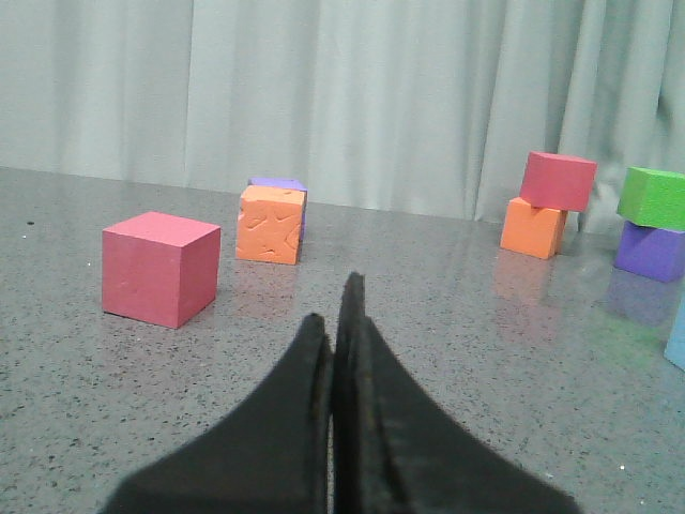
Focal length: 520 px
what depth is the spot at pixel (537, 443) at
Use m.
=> Depth: 0.291 m.
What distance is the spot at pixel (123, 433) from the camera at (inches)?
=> Estimated at 10.2 in.
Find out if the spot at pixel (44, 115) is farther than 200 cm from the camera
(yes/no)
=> No
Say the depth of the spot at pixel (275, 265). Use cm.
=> That's 51.1 cm.
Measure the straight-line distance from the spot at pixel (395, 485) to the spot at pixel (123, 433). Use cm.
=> About 23.7 cm apart.
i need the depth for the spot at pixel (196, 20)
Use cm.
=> It's about 72.7 cm away.
